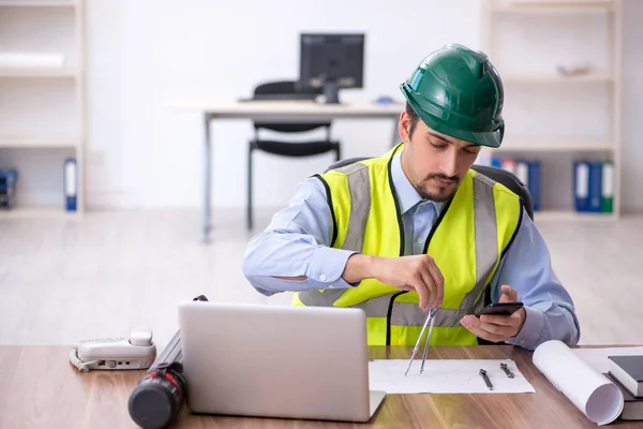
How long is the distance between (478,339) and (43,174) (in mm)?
5220

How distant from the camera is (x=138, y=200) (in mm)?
6859

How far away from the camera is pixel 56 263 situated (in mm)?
5238

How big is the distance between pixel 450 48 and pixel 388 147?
488cm

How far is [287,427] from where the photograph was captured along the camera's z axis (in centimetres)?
153

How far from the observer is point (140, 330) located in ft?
6.03

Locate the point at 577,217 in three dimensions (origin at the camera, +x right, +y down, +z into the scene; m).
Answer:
(1.68, 0.02, 6.58)

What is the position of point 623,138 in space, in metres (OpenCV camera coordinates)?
(2.06, -0.52, 6.86)

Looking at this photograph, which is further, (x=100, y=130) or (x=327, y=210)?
(x=100, y=130)

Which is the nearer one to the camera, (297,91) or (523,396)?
(523,396)

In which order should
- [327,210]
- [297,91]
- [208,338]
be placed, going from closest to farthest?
[208,338]
[327,210]
[297,91]

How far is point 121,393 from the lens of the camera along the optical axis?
5.52ft

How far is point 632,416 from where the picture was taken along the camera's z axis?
1584 millimetres

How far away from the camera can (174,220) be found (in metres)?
6.45

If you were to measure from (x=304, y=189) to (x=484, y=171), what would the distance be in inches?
22.9

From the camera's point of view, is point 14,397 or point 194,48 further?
point 194,48

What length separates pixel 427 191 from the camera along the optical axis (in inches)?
80.1

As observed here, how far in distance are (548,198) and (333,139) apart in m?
1.55

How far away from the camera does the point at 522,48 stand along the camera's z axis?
22.3 feet

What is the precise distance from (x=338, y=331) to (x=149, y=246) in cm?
433

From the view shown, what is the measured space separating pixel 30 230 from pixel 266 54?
1.92 meters

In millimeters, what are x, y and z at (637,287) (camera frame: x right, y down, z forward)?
(1519, 353, 4828)

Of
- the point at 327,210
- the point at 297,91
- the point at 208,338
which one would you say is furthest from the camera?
the point at 297,91
